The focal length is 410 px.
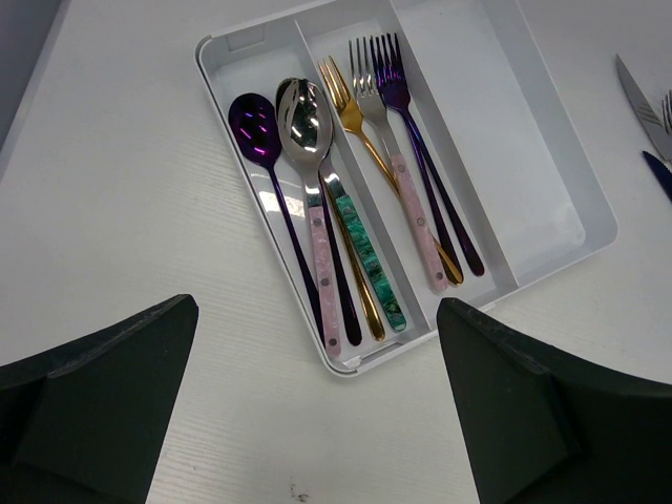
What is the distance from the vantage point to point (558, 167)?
1.195 feet

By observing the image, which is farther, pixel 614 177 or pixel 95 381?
pixel 614 177

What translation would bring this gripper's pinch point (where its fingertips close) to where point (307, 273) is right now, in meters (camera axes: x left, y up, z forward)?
(0.014, 0.005, 0.172)

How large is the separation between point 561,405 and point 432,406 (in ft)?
0.931

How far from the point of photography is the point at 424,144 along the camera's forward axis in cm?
34.5

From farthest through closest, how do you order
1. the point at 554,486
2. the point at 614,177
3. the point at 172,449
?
the point at 614,177, the point at 172,449, the point at 554,486

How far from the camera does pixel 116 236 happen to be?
31.5 centimetres

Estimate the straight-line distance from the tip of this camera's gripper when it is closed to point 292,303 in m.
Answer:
0.180

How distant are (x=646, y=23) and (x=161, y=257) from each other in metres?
0.502

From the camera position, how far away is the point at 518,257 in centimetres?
35.2

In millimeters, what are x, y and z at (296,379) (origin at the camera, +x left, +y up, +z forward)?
(28, -95, 322)

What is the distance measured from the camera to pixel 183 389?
309 mm

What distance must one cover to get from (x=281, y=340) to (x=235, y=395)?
0.177 ft

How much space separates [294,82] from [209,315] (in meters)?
0.189

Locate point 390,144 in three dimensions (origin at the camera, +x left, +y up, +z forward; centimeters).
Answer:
(-4.8, 9.5, 34.3)

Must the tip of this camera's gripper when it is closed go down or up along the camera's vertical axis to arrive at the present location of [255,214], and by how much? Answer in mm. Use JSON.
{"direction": "up", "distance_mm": 52}

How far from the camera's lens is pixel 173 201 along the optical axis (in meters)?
0.323

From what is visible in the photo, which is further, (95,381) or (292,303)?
(292,303)

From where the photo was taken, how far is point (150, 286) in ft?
1.032

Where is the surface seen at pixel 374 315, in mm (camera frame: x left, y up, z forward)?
(-33, -45, 326)

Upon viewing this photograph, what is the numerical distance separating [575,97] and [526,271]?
175 millimetres

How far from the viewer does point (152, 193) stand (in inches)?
12.66

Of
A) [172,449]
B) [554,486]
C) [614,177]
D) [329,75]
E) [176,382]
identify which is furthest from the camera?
[614,177]

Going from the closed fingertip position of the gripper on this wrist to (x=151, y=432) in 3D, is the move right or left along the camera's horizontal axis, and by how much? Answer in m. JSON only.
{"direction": "left", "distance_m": 0.045}

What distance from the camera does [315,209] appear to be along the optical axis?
0.316 metres

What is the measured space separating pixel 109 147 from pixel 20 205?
0.258 ft
